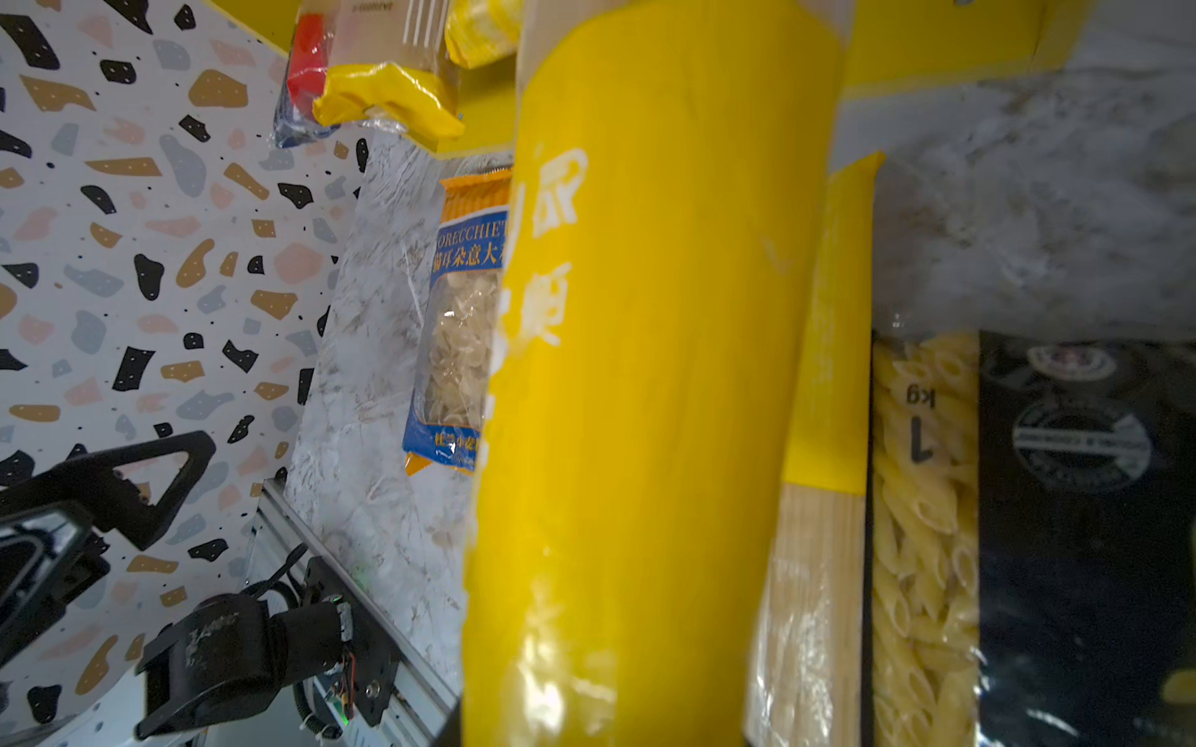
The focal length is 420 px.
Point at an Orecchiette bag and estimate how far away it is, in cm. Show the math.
Location: (442, 431)
Endpoints: (438, 462), (481, 175)
Span in pixels = sqrt((481 - 438)^2 + (462 - 175)^2) = 290 px
Actual span: about 24.1 cm
Distance from the camera = focal length * actual span / span in pixels = 420 * 24.1 / 290 = 34.9 cm
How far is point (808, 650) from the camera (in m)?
0.18
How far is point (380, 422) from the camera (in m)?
0.48
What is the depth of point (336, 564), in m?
0.49
